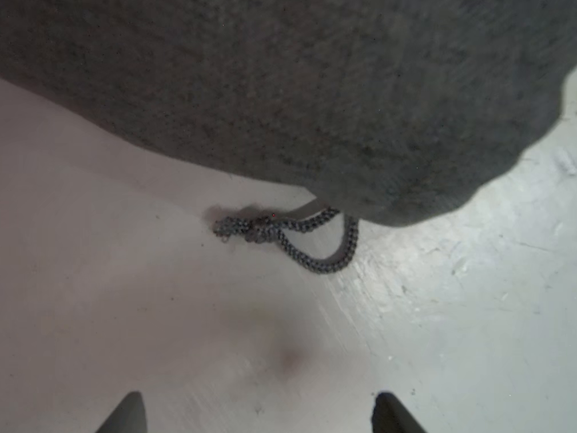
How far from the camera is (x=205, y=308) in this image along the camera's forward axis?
0.126 meters

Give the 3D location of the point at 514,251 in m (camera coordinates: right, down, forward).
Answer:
(0.070, 0.010, 0.128)

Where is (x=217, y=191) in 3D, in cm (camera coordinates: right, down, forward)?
(-2.3, -0.8, 12.0)

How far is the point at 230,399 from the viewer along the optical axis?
5.19 inches

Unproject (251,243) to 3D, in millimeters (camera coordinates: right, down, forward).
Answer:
(-12, 8, 123)

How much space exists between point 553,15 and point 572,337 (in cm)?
11.0

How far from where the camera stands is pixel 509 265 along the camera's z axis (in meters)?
0.129

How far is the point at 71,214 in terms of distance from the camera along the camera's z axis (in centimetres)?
11.9

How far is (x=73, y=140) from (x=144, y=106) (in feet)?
0.183

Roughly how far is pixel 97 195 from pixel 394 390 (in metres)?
0.115

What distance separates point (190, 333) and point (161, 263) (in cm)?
2.4

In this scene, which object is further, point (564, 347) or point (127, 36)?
point (564, 347)

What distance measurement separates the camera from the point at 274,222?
0.389ft

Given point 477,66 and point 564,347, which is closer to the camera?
point 477,66

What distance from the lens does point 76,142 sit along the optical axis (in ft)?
0.377

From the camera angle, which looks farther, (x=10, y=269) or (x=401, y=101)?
(x=10, y=269)

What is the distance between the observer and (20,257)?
12.0cm

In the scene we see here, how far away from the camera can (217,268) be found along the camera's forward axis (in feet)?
0.407

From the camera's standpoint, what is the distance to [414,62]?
0.061m

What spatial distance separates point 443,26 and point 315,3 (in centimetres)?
2.0

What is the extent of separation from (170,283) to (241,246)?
0.026m
